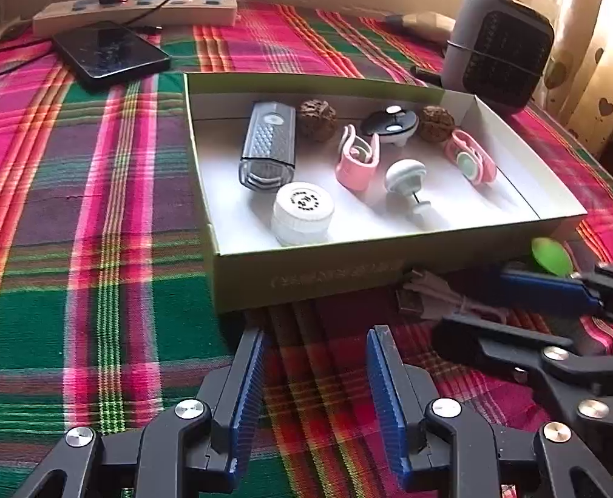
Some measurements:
What's the spatial distance between pixel (252, 213) and pixel (424, 299)?
[A] 94 millimetres [B] 53 millimetres
[A] 94 millimetres
How far back from the lens is pixel (145, 295)?
[A] 303 millimetres [B] 146 millimetres
[B] 146 millimetres
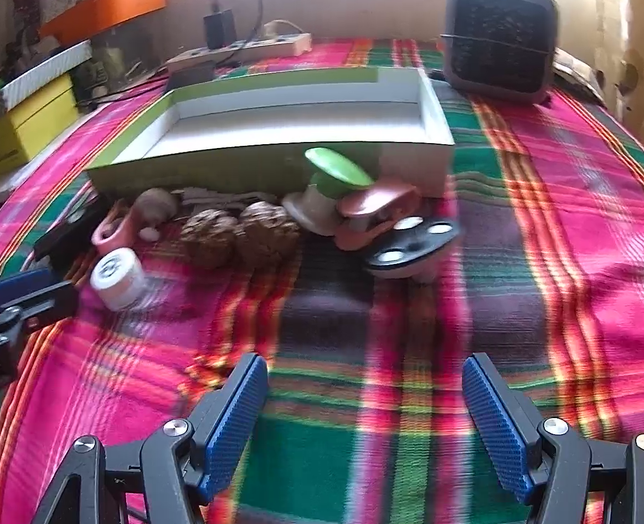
What's the spatial distance between pixel (323, 346) and pixel (252, 395)?
[A] 83 millimetres [B] 172 millimetres [C] 40 millimetres
[C] 40 millimetres
How far back from the lens is pixel (252, 395)?
[A] 192 millimetres [B] 100 millimetres
[B] 100 millimetres
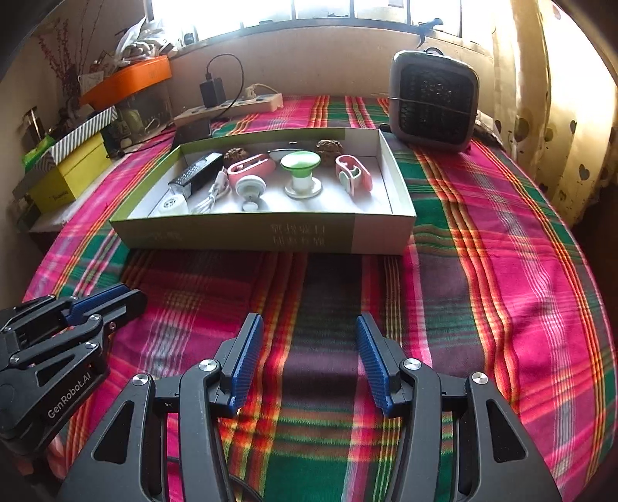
What's the spatial distance between pixel (391, 239) and pixel (355, 61)?
[A] 548 millimetres [B] 1053 millimetres
[A] 548 millimetres
How far back from the lens is pixel (503, 228)?
[A] 167 millimetres [B] 322 millimetres [C] 86 millimetres
[A] 167 millimetres
